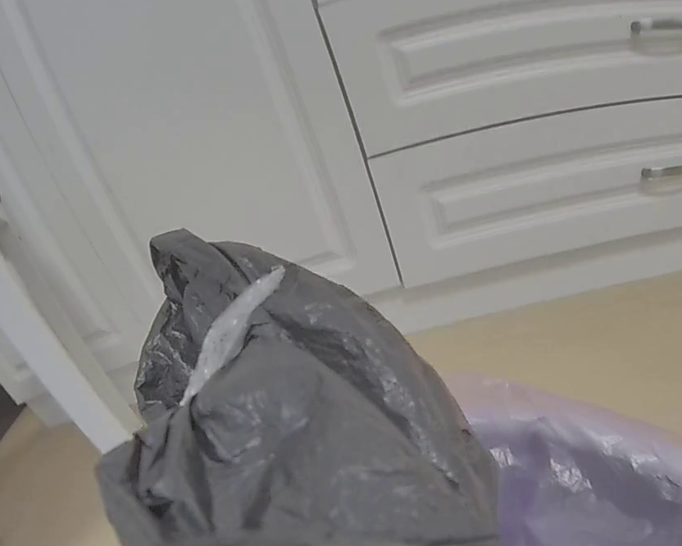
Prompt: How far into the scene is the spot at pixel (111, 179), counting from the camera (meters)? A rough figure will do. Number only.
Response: 0.54

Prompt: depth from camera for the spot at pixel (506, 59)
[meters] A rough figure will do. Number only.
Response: 0.46

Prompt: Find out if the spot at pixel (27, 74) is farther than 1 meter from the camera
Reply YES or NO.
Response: NO.

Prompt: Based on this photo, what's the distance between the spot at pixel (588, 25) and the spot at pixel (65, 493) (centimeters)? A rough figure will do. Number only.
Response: 97

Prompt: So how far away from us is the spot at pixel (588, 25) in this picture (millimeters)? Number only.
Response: 430

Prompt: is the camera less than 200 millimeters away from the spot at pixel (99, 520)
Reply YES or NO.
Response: NO.

